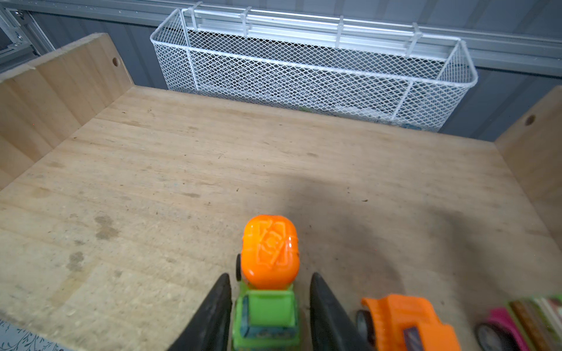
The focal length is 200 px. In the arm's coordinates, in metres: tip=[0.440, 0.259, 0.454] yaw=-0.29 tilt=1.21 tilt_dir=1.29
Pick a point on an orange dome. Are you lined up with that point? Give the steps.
Orange dome: pixel (267, 273)
Where the gripper would land if lowered vertically: (268, 283)
Gap right in the image ≈ 0.000 m
Gap up in the image ≈ -0.002 m
Image right, in the arm's axes = (cos(yaw), sin(yaw)) = (cos(-0.29), sin(-0.29)) = (0.958, -0.286)
Image up, in the arm's axes = (-sin(yaw), cos(yaw)) = (0.286, 0.958)
Move = gap right · image right + gap up · image up = 0.000 · (0.958, -0.286) + (-0.002) · (0.286, 0.958) = (-0.001, -0.002) m
New position = tip + move = (0.440, 0.259) + (-0.001, -0.002) = (0.439, 0.257) m
Length of the move = √((-0.001)² + (-0.002)²) = 0.002 m
Lined up (within 0.02 m)? 0.002 < 0.02, so yes
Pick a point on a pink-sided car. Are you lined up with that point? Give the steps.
Pink-sided car: pixel (505, 328)
Where the gripper would land if lowered vertically: (268, 283)
Gap right in the image ≈ 0.102 m
Gap up in the image ≈ -0.017 m
Image right, in the arm's axes = (cos(yaw), sin(yaw)) = (cos(-0.29), sin(-0.29)) = (0.958, -0.286)
Image up, in the arm's axes = (-sin(yaw), cos(yaw)) = (0.286, 0.958)
Move = gap right · image right + gap up · image up = 0.102 · (0.958, -0.286) + (-0.017) · (0.286, 0.958) = (0.093, -0.045) m
New position = tip + move = (0.440, 0.259) + (0.093, -0.045) = (0.533, 0.214) m
Length of the move = √(0.093² + (-0.045)²) = 0.103 m
Lined up (within 0.02 m)? 0.103 ≥ 0.02, so no
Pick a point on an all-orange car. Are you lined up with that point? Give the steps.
All-orange car: pixel (407, 325)
Where the gripper would land if lowered vertically: (268, 283)
Gap right in the image ≈ 0.054 m
Gap up in the image ≈ -0.016 m
Image right, in the arm's axes = (cos(yaw), sin(yaw)) = (cos(-0.29), sin(-0.29)) = (0.958, -0.286)
Image up, in the arm's axes = (-sin(yaw), cos(yaw)) = (0.286, 0.958)
Move = gap right · image right + gap up · image up = 0.054 · (0.958, -0.286) + (-0.016) · (0.286, 0.958) = (0.047, -0.031) m
New position = tip + move = (0.440, 0.259) + (0.047, -0.031) = (0.487, 0.228) m
Length of the move = √(0.047² + (-0.031)²) = 0.056 m
Lined up (within 0.02 m)? 0.056 ≥ 0.02, so no
